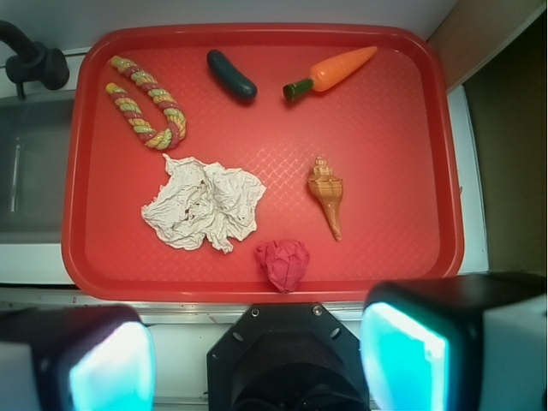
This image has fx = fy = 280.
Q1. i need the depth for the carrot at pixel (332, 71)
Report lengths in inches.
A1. 11.6 inches

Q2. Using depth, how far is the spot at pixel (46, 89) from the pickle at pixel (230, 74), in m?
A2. 0.234 metres

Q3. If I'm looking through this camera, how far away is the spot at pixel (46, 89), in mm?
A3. 325 millimetres

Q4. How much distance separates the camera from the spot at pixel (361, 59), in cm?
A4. 30.4 centimetres

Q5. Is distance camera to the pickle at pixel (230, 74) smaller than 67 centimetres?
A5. yes

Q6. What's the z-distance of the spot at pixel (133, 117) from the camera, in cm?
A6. 30.3 centimetres

